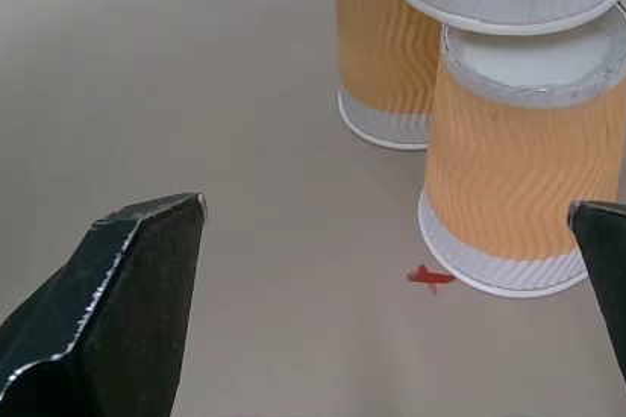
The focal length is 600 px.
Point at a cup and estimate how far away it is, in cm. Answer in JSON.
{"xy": [531, 109], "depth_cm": 15.6}
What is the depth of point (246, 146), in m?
0.273
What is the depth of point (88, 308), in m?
0.062
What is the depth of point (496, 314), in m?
0.207
